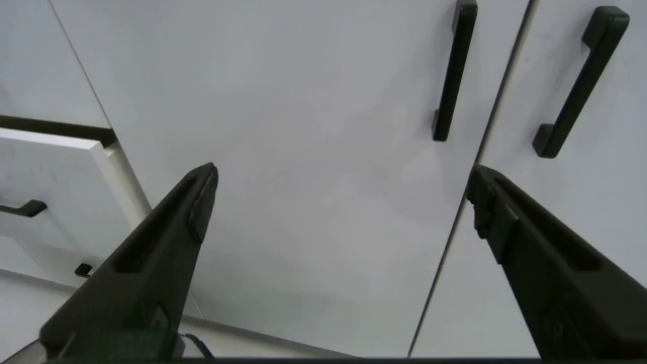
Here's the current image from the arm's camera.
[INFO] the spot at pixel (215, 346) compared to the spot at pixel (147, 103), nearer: the spot at pixel (147, 103)
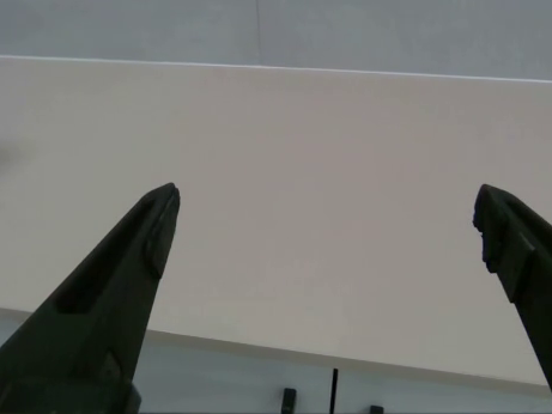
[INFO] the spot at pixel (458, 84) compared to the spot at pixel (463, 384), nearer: the spot at pixel (463, 384)
